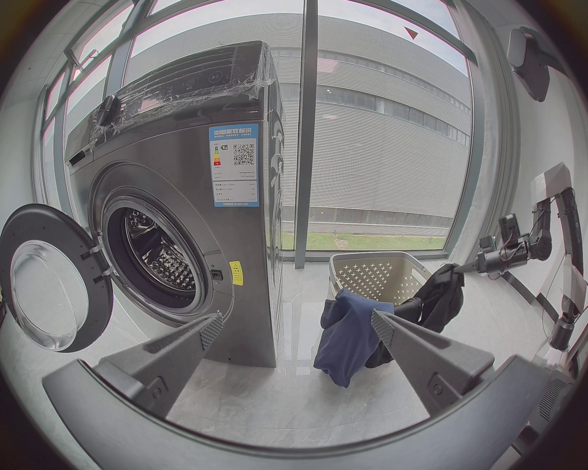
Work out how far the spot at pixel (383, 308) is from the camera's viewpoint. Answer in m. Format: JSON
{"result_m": 0.336}
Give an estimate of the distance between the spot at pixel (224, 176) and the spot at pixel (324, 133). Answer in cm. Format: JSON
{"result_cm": 84.2}
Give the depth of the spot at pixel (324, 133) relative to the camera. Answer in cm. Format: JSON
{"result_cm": 81.4}
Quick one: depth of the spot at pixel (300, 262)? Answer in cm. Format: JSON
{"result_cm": 103.6}
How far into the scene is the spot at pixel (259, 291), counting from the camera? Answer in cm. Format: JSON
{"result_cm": 28.6}
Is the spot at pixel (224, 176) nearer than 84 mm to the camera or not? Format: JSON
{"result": false}
